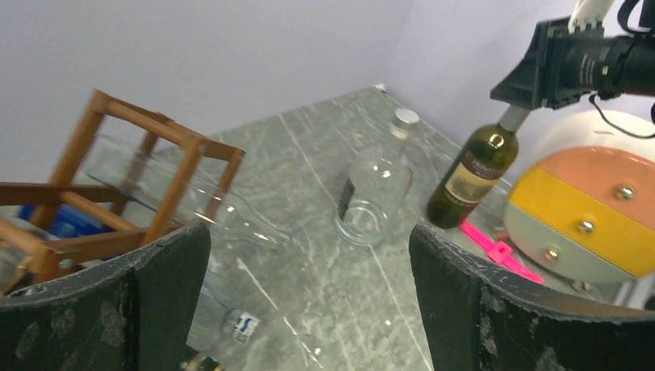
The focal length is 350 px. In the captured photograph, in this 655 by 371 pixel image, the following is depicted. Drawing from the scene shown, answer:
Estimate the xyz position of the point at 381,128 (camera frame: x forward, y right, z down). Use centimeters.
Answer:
(85.1, 13.0, -13.7)

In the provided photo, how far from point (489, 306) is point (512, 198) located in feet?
1.914

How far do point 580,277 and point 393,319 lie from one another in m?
0.340

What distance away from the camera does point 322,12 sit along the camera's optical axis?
707 millimetres

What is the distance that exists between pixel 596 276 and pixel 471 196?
245 mm

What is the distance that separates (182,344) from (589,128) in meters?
0.644

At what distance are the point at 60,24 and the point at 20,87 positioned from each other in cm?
9.8

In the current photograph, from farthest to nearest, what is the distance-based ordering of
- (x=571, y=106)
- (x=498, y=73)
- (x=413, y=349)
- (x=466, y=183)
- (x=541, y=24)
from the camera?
(x=498, y=73)
(x=571, y=106)
(x=466, y=183)
(x=413, y=349)
(x=541, y=24)

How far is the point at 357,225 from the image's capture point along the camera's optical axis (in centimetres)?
56.7

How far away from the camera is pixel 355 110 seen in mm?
885

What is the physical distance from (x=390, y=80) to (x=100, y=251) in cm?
88.8

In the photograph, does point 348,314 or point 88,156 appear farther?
point 348,314

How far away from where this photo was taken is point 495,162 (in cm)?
52.1

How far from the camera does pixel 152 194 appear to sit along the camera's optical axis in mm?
436

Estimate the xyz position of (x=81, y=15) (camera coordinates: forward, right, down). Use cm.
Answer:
(44.7, -31.7, -21.9)

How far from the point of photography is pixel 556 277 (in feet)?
2.068

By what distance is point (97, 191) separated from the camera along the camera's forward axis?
1.312 ft

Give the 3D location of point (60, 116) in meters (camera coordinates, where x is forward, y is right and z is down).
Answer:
(0.504, -0.388, -0.100)

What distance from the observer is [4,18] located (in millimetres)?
402

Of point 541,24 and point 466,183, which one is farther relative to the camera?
point 466,183

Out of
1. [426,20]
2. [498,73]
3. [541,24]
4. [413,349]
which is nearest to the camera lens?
[541,24]

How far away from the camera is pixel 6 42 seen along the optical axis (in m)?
0.415

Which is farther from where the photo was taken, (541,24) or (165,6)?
(165,6)
